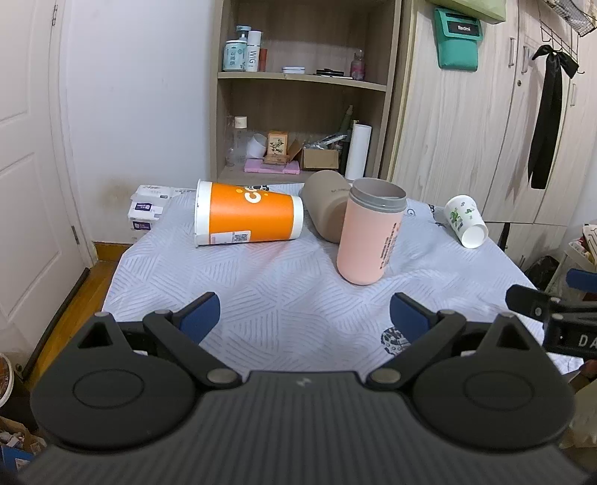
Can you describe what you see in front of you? Several cups and tumblers are on a cloth-covered table, some of them lying on their sides. Behind the table there is an open shelf holding bottles and small items, next to light wood-tone cabinet doors. A white door is on the left, and your black gripper is in the foreground.
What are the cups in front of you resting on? They are on a table covered with a light, patterned cloth.
Which is further off, the spot at (443, 356) or the spot at (472, 224)? Looks like the spot at (472, 224).
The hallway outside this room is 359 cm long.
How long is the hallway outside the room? 359 cm
Which one's further back, the spot at (287, 144) or the upright pink tumbler at (368, 233)? The spot at (287, 144) is further.
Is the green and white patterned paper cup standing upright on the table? No, it's lying tipped over.
The spot at (114, 399) vs the spot at (310, 239): is the first one nearer the camera? yes
I want to know how far the spot at (144, 295) is from the camera. Round it. Approximately 25 centimetres.
